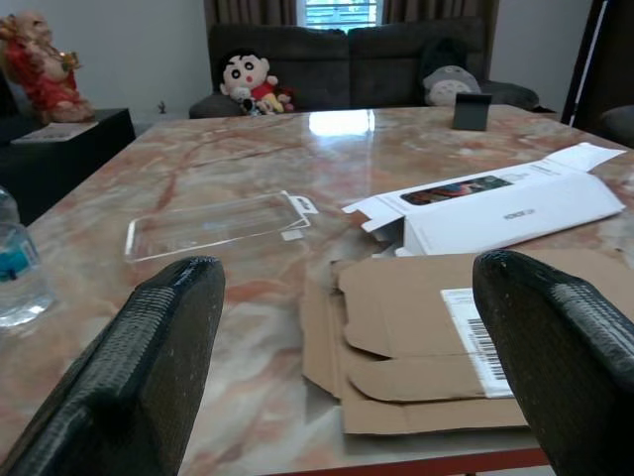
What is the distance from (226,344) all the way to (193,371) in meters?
0.225

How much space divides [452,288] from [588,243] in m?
0.182

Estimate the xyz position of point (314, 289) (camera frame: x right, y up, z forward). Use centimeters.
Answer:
(-0.4, -4.6, 34.2)

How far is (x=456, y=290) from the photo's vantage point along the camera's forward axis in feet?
1.032

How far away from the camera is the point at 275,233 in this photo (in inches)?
17.10

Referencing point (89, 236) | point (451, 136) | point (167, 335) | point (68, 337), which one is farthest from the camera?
point (451, 136)

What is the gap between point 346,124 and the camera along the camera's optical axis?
2.849 ft

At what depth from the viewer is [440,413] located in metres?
0.227

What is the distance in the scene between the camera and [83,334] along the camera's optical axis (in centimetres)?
31.0

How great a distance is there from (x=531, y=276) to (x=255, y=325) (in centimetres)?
25.5

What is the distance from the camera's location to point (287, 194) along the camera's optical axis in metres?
0.533

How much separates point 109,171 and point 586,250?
67.0 centimetres

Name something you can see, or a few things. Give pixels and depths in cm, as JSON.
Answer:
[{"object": "flattened cardboard", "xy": [416, 336], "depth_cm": 27.5}]

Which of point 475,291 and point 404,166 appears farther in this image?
point 404,166

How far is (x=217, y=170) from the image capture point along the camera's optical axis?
638mm

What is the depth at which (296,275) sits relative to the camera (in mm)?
365

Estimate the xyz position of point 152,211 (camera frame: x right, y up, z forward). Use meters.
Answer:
(-0.211, 0.028, 0.505)
